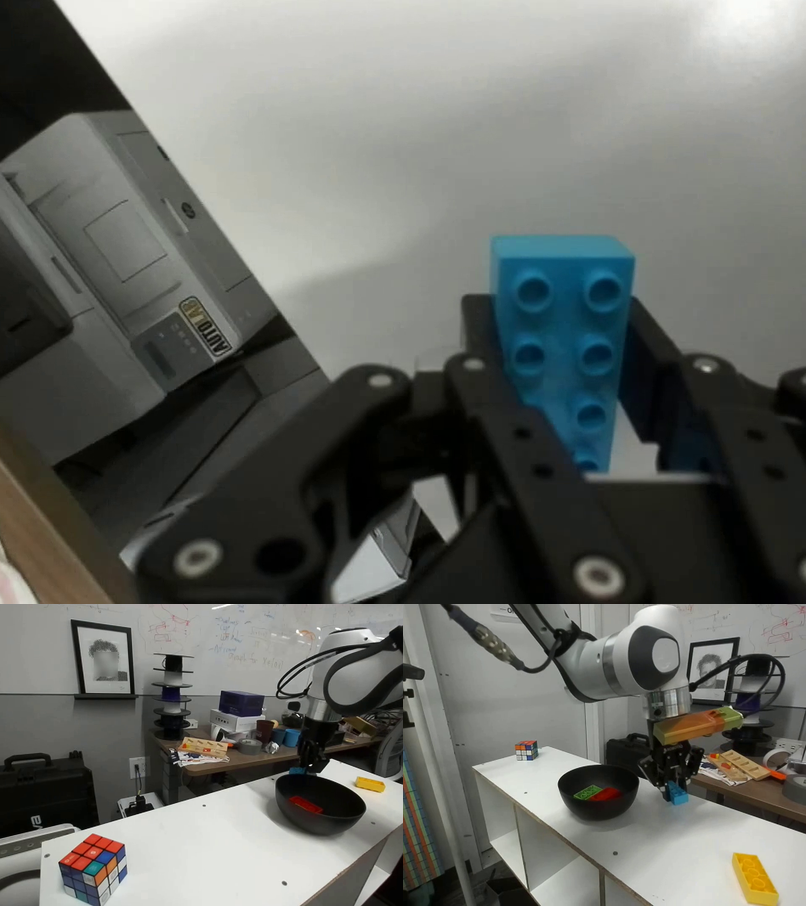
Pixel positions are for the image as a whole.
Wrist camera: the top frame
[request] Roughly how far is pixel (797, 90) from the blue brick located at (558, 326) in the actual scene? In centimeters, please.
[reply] About 9.2cm.
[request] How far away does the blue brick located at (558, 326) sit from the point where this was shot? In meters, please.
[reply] About 0.147m.
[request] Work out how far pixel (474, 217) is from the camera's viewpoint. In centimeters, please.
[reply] About 18.7cm.
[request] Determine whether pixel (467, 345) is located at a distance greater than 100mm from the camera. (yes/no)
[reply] Yes.
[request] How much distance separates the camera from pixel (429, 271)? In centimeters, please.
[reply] About 19.5cm.
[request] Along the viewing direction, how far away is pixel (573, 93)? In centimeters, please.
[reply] About 17.0cm.
